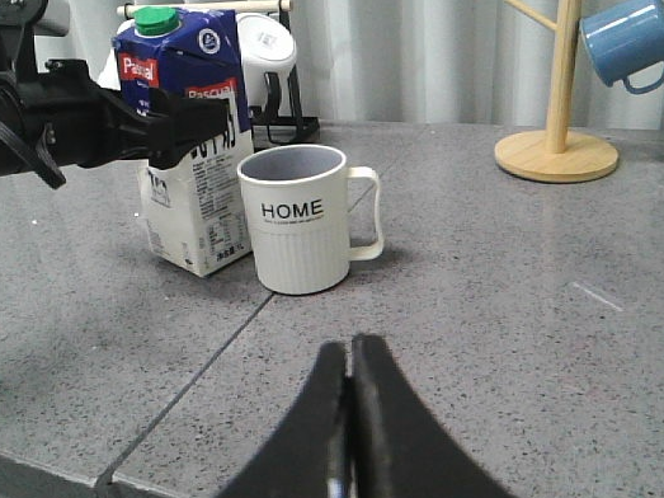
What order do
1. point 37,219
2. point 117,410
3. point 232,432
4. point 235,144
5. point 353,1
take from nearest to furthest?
1. point 232,432
2. point 117,410
3. point 235,144
4. point 37,219
5. point 353,1

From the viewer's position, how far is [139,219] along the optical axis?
2.105ft

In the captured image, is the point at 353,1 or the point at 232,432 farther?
the point at 353,1

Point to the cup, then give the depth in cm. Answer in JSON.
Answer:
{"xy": [307, 225], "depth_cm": 45.4}

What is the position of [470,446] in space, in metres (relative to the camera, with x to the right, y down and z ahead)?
(0.074, 0.105, 0.339)

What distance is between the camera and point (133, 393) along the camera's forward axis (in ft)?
1.327

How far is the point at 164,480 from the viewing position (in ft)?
1.115

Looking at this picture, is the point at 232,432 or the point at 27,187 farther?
the point at 27,187

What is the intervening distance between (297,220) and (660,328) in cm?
25.4

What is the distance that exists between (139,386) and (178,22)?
25.3 cm

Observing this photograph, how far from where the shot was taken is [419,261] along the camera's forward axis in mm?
515

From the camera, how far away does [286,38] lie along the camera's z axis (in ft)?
2.353

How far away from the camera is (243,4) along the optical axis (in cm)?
73.8

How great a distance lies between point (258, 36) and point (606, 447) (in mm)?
552

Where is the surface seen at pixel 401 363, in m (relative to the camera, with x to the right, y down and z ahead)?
(0.045, 0.073, 0.403)

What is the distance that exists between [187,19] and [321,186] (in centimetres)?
15.7

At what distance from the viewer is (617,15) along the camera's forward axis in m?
0.569

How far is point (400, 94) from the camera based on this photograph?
0.872 m
